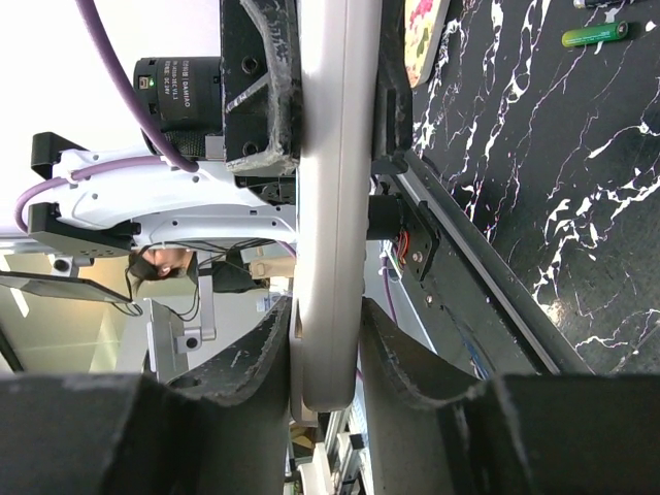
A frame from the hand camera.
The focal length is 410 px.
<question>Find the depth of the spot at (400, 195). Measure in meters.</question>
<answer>roughly 0.553 m</answer>
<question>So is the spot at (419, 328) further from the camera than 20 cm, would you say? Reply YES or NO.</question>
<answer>YES</answer>
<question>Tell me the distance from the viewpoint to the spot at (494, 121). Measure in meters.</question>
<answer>roughly 0.372 m</answer>
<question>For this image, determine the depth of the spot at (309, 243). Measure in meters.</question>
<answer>roughly 0.097 m</answer>
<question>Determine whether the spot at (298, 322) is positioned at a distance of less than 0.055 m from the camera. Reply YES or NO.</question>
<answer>NO</answer>
